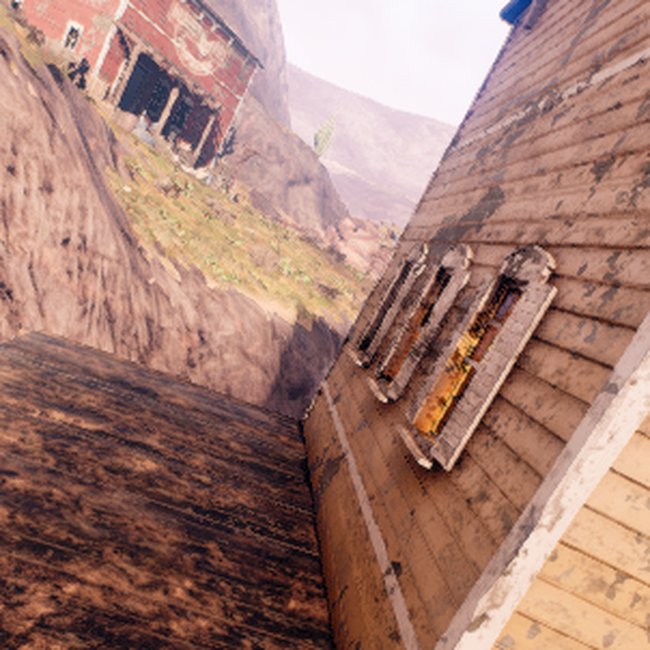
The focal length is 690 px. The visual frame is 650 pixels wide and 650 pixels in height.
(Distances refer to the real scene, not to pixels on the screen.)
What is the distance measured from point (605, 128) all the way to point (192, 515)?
465 cm

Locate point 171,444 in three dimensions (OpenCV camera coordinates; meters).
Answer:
(-1.80, 1.43, 7.89)

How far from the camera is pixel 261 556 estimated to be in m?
5.93

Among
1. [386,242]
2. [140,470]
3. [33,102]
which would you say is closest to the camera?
[140,470]

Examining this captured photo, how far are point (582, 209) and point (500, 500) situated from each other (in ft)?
7.08

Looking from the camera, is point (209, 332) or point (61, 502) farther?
point (209, 332)

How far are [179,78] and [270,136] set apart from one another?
25813 mm

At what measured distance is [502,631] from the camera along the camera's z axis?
11.0 feet

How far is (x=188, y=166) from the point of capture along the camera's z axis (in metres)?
36.3

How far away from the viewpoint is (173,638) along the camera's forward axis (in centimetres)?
425

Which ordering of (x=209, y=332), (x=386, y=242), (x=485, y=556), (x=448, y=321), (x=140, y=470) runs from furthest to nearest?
(x=386, y=242)
(x=209, y=332)
(x=140, y=470)
(x=448, y=321)
(x=485, y=556)

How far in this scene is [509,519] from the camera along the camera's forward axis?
11.7ft

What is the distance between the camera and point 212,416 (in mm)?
9663

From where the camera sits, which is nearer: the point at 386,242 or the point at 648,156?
the point at 648,156

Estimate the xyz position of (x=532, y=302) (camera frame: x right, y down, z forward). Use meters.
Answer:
(1.37, -0.11, 4.65)

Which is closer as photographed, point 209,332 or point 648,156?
point 648,156

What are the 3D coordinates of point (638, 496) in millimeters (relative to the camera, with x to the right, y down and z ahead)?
(1534, 855, 3311)

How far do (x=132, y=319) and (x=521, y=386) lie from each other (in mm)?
15168

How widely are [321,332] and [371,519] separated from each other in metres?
19.4

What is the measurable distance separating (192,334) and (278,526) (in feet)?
44.5

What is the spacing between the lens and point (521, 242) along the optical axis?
564cm

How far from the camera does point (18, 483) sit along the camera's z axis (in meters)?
5.58

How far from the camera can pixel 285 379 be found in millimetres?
22169
